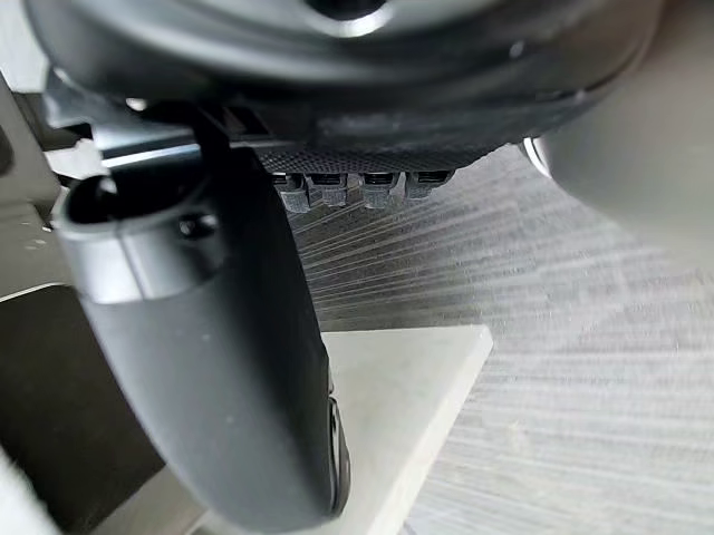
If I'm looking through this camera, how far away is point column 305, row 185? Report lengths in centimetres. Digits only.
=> 11.4
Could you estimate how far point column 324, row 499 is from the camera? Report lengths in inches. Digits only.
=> 2.9
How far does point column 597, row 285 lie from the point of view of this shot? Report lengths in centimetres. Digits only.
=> 60.7
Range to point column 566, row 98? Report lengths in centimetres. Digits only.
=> 4.8
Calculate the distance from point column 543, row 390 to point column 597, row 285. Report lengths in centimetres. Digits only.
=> 29.3
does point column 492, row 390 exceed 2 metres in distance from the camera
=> No
